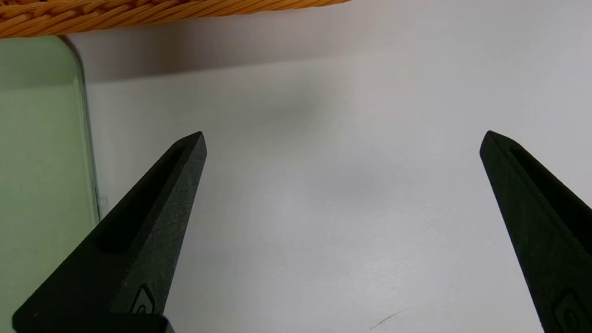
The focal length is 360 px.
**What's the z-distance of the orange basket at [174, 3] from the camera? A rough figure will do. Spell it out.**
eighteen centimetres

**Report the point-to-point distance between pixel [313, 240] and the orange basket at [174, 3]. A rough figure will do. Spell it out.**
eighteen centimetres

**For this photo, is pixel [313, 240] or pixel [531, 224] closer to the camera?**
pixel [531, 224]

